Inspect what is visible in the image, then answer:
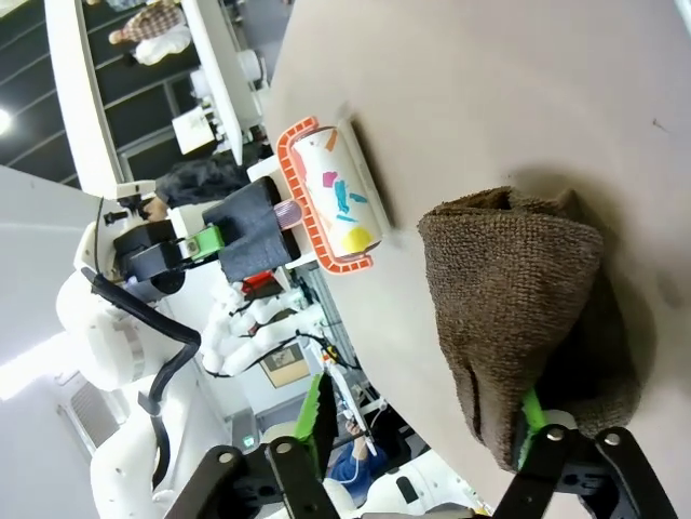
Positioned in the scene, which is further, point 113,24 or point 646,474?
point 113,24

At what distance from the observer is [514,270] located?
0.355 feet

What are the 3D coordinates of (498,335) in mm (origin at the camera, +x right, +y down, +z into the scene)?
(47, 19, 110)

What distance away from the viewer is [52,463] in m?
1.705

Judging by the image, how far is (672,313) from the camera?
0.104 m

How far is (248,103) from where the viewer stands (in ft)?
4.609

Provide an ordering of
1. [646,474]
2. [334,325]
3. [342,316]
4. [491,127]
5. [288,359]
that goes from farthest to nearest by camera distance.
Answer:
[288,359], [334,325], [342,316], [491,127], [646,474]

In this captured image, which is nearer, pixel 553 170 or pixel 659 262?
pixel 659 262

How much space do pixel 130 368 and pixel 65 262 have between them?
3485 millimetres

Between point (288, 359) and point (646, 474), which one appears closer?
point (646, 474)

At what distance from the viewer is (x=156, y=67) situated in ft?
17.083

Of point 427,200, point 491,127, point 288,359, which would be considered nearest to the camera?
point 491,127

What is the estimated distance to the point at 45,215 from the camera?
2.881 meters

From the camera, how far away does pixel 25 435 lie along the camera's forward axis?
1.584 m

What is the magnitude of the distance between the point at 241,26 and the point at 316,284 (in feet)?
10.442

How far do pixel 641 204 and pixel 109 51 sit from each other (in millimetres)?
7124

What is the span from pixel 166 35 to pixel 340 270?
4998 millimetres

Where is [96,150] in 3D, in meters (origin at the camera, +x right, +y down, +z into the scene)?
(-3.709, -1.839, 5.026)

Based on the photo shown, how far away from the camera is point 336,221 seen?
0.308 metres

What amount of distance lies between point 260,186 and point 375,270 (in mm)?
162

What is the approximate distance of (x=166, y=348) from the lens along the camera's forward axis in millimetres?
438

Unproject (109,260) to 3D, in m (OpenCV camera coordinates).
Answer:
(-0.254, -0.013, 0.384)

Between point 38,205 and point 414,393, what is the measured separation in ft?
12.083
